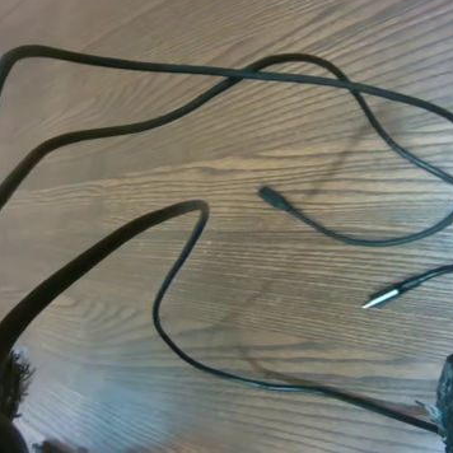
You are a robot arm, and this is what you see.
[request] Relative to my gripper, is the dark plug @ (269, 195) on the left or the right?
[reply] Right
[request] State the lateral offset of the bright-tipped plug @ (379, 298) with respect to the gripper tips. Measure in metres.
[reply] Right 0.102m
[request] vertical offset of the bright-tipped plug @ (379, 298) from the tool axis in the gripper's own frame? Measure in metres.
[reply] Down 0.106m
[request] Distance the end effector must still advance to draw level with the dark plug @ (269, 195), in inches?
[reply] ~11.1in
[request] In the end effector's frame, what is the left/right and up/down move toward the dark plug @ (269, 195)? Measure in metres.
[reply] Right 0.025m; down 0.063m
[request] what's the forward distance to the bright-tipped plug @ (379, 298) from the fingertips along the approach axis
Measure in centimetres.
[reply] ~18.2cm
